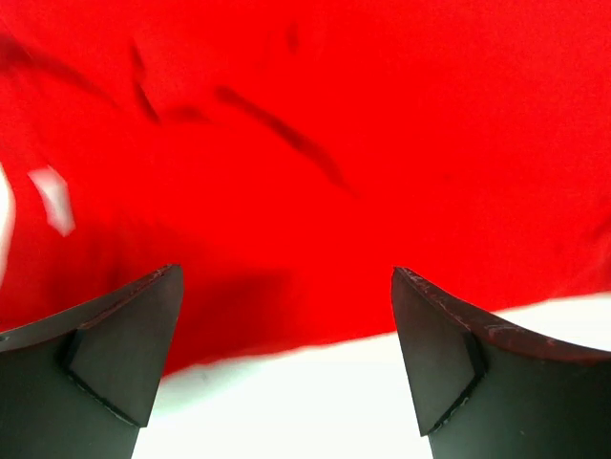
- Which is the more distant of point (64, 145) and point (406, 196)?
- point (406, 196)
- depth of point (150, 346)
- approx. 0.120 meters
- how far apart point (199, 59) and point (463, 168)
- approx. 0.209 meters
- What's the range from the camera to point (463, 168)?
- approx. 0.294 meters
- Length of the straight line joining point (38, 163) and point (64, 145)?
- approx. 0.016 meters
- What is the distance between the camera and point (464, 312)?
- approx. 0.096 meters
